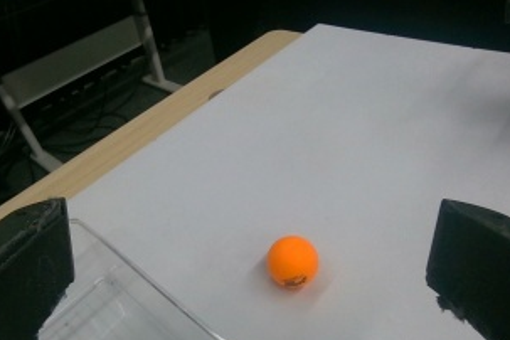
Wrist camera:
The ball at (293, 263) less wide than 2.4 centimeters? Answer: no
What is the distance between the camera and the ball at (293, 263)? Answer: Around 27.7 centimeters.
